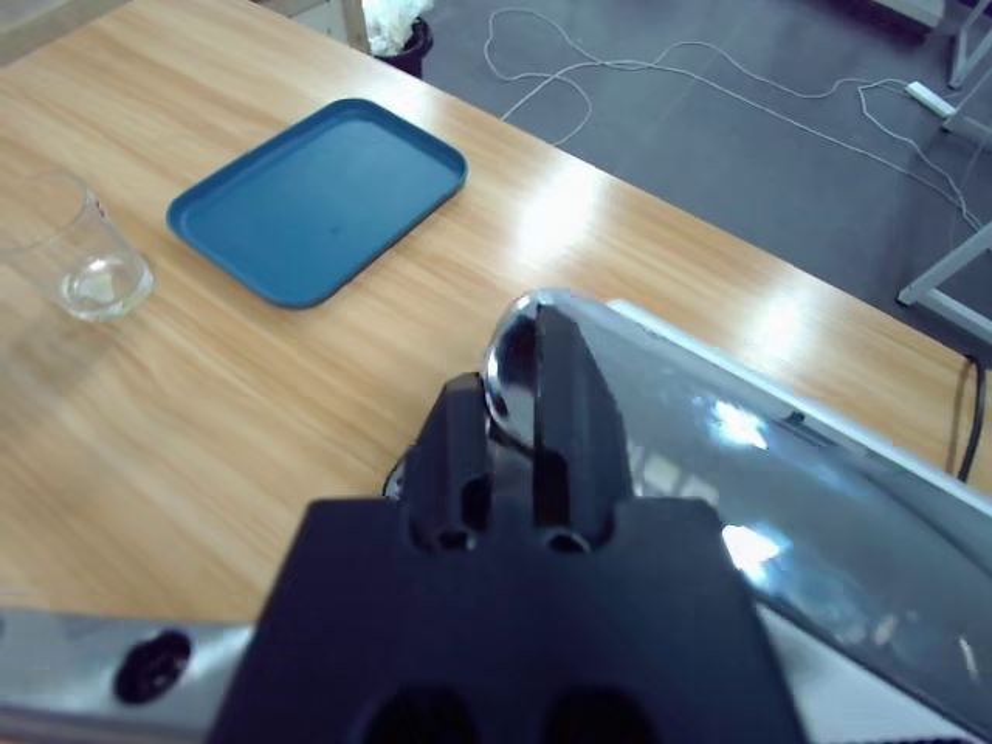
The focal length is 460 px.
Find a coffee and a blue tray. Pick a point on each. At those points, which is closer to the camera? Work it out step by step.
Coffee: at (98, 285), depth ~ 31.7 cm
Blue tray: at (318, 200), depth ~ 41.1 cm
Compare the depths: 31.7 < 41.1
Answer: coffee
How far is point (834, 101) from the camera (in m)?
1.975
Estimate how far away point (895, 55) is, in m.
2.254
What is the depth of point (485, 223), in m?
0.422
